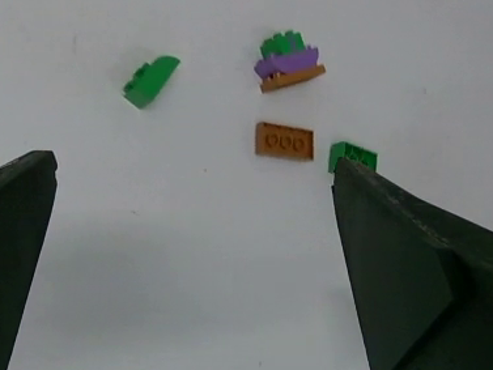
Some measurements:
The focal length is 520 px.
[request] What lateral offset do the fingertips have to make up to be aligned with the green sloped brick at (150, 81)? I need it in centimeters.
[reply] 4.7 to the left
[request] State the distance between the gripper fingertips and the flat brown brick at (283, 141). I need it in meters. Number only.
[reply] 0.374
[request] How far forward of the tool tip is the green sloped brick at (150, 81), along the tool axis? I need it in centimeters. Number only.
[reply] 21.1
